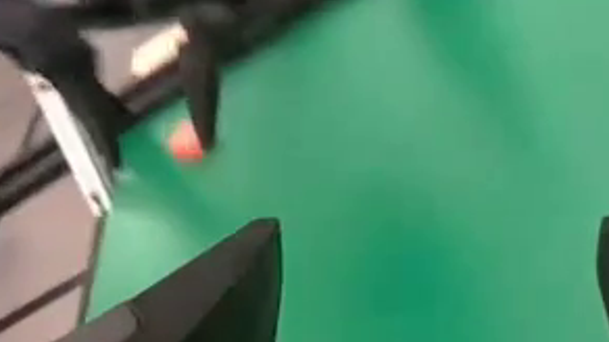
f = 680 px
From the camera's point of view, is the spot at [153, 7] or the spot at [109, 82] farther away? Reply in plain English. The spot at [109, 82] is the more distant one.
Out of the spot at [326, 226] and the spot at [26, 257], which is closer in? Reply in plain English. The spot at [326, 226].
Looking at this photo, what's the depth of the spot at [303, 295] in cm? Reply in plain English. Its depth is about 40 centimetres.
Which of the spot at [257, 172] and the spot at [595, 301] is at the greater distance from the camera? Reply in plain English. The spot at [257, 172], I'd say.
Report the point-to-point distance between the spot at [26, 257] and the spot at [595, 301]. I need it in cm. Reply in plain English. That's roughly 268 centimetres.
